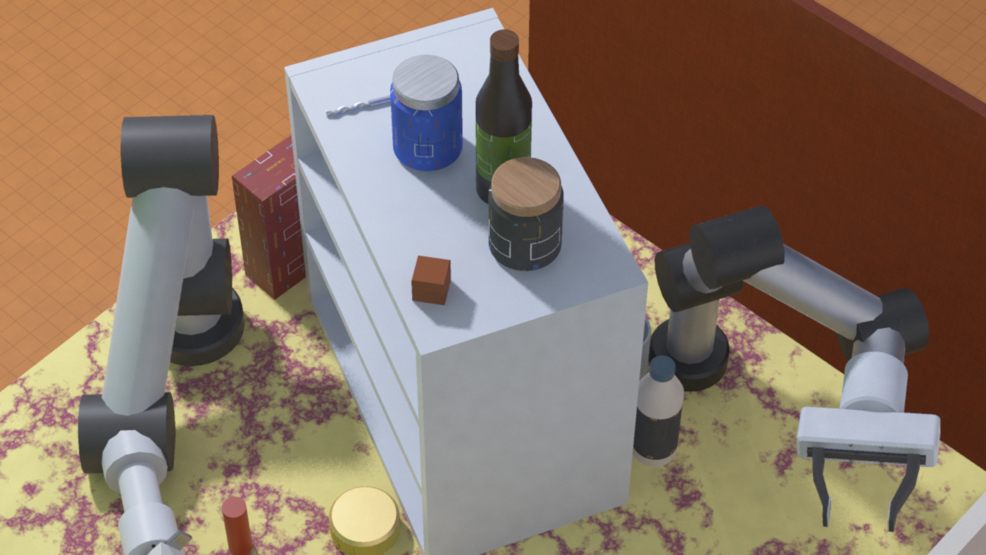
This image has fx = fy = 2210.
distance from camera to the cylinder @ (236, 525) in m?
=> 2.59m
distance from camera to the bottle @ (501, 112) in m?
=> 2.30m
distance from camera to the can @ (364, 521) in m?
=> 2.64m
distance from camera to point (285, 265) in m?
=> 2.86m
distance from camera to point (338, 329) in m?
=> 2.84m
